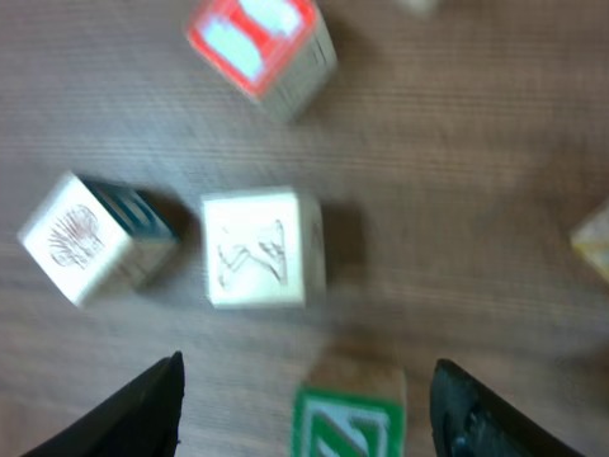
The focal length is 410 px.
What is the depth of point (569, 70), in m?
0.13
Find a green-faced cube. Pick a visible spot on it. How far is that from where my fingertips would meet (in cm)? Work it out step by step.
Where the fingertips would meet: at (306, 378), depth ≈ 9.5 cm
Green-faced cube: at (98, 239), depth ≈ 12.6 cm
Ahead = object depth - fingertip depth = 12.6 - 9.5 = 3.1 cm
Right of the fingertips ≈ -6.4 cm
Down from the fingertips ≈ -3.1 cm
Distance = √(ahead² + right² + down²) = √(3.1² + (-6.4)² + (-3.1)²) = 7.8 cm
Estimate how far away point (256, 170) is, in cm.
14.7
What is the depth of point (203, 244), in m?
0.15
